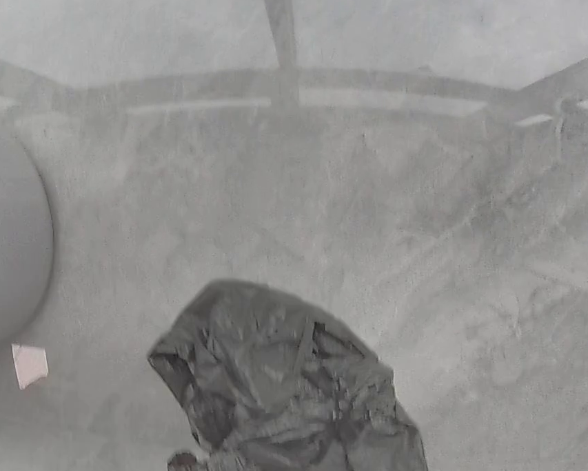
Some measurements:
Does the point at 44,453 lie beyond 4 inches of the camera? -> yes
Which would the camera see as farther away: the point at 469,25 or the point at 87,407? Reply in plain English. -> Comparing the point at 87,407 and the point at 469,25, the more distant object is the point at 87,407.
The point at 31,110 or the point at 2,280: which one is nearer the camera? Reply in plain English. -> Of the point at 31,110 and the point at 2,280, the one in front from the camera's view is the point at 2,280.
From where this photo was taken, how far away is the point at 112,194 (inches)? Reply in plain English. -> In camera coordinates, the point at 112,194 has a depth of 9 inches.
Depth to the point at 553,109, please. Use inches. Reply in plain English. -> The camera sees the point at 553,109 at a depth of 8 inches.
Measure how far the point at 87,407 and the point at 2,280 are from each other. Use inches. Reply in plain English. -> Measured point to point, the point at 87,407 and the point at 2,280 are 5 inches apart.
